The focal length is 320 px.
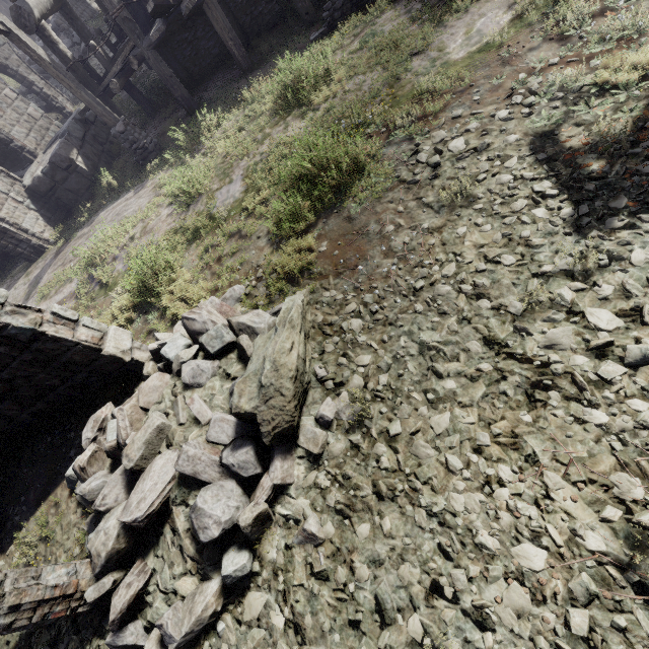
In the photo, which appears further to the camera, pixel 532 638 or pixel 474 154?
pixel 474 154

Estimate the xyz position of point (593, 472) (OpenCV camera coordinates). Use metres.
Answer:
(2.20, 1.21, 2.66)

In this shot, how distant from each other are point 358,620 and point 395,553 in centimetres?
66

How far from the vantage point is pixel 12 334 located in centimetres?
447

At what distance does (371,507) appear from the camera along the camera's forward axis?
10.9ft

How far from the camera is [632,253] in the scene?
3176 mm

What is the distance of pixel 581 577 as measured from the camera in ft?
7.91

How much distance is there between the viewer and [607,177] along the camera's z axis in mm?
3629

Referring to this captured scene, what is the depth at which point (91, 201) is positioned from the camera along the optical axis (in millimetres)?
11898

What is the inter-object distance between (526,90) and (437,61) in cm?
206

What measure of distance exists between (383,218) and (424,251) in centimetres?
98

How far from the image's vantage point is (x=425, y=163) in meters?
5.03

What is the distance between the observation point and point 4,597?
3.34 meters

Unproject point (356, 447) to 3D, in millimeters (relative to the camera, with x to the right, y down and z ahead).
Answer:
(357, 1377, 3627)

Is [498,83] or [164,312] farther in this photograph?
[164,312]

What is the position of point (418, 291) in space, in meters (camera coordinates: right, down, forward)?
(1.18, -0.42, 4.09)

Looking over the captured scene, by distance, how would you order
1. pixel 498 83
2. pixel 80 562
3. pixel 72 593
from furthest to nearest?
1. pixel 498 83
2. pixel 80 562
3. pixel 72 593

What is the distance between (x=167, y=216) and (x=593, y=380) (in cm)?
877

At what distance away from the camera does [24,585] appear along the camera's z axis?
3533 mm

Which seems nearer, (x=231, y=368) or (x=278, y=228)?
(x=231, y=368)

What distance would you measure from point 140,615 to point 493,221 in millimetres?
6363

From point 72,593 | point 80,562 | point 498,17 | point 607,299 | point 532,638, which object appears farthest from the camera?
point 498,17

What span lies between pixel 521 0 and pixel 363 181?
4.03 m
